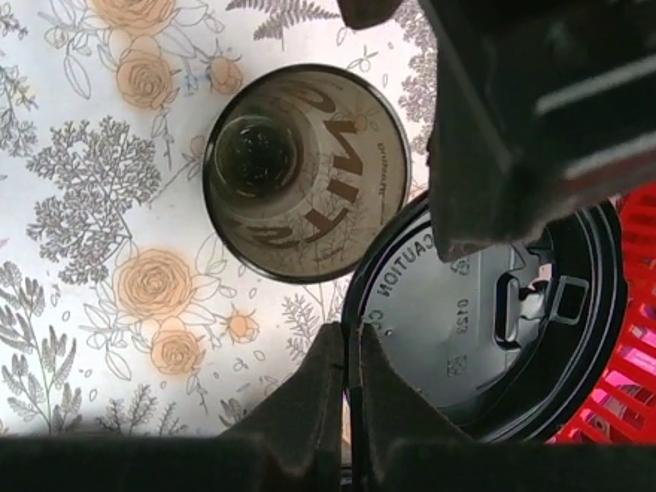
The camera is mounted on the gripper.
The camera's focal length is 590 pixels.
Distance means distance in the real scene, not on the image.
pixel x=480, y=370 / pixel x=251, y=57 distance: 8.4 inches.
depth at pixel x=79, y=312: 12.2 inches.
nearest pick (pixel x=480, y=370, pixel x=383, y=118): Pixel x=480, y=370.
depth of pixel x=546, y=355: 6.9 inches.
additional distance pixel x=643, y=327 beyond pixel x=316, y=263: 3.7 inches.
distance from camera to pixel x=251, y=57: 12.2 inches.
